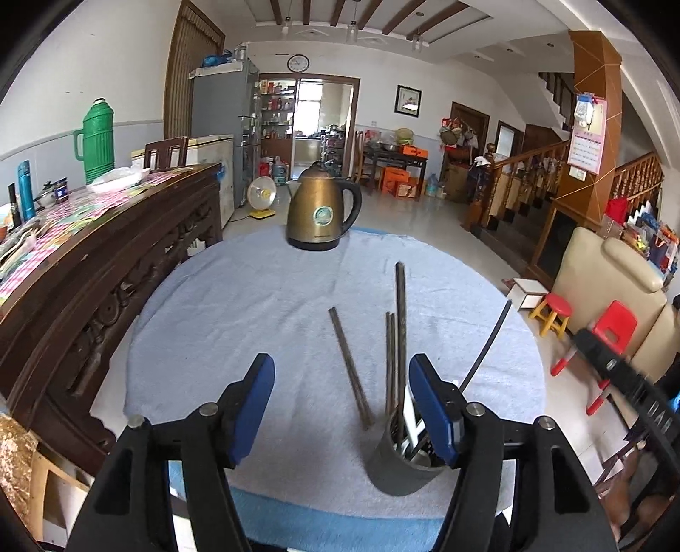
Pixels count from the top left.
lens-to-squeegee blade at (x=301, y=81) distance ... no squeegee blade visible
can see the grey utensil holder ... YES
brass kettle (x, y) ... (x=323, y=216)
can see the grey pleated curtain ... NO
